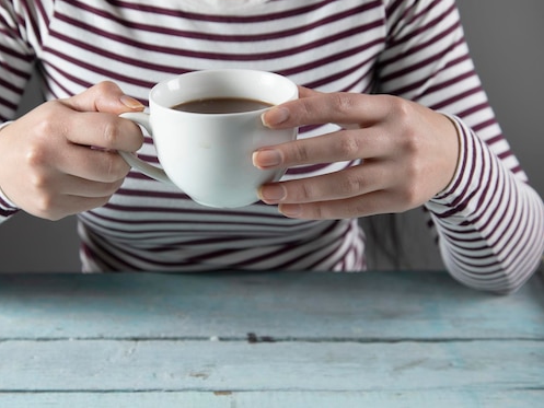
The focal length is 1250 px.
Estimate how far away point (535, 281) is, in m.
1.070
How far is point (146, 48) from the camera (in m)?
1.048
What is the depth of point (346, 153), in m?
0.842
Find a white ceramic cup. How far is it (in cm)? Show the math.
Pixel: (212, 137)
Endpoints: (134, 167), (296, 95)
Size in pixels = sqrt((296 - 134)^2 + (167 - 95)^2) = 177 px
Actual size ≈ 11.3 cm
Depth = focal length * actual size / size in pixels = 1250 * 11.3 / 177 = 79.8 cm
